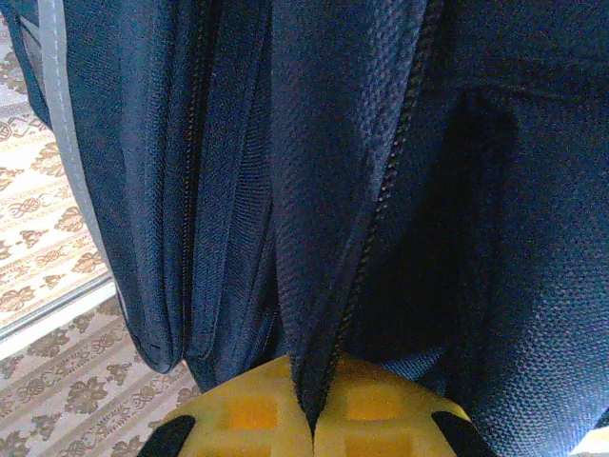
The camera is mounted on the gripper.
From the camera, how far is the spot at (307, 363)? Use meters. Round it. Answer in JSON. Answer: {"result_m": 0.06}
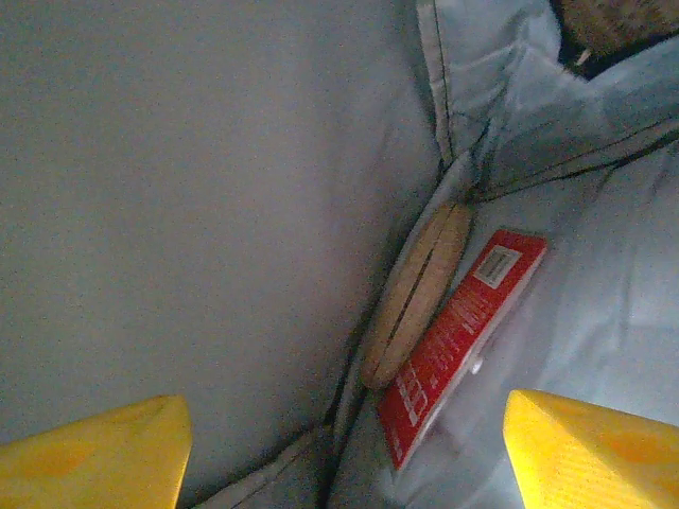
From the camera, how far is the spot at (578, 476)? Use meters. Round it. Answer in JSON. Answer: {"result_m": 0.07}
